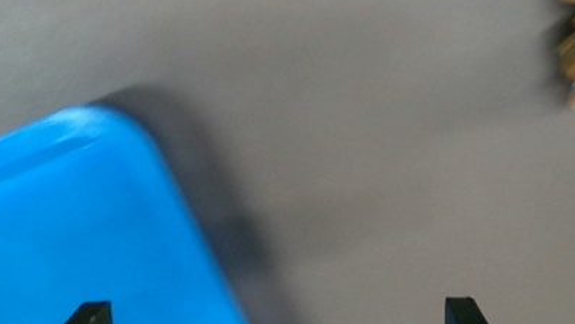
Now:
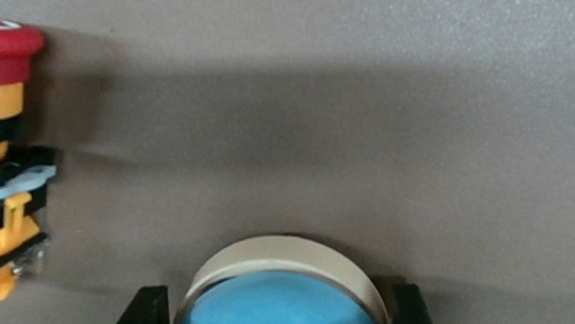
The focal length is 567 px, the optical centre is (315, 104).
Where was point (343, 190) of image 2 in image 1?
out of view
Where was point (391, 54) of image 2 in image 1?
out of view
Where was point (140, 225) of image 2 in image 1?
out of view
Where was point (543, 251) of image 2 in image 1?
out of view
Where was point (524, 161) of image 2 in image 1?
out of view
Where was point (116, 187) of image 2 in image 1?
out of view
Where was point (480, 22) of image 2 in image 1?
out of view
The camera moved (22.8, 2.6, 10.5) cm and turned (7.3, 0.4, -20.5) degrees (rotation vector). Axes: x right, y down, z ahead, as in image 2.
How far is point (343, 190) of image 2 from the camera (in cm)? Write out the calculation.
In image 1: out of view, so can't triangulate
Estimated depth ≈ 15.6 cm
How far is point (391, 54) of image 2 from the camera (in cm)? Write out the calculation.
In image 1: out of view, so can't triangulate
Estimated depth ≈ 15.1 cm
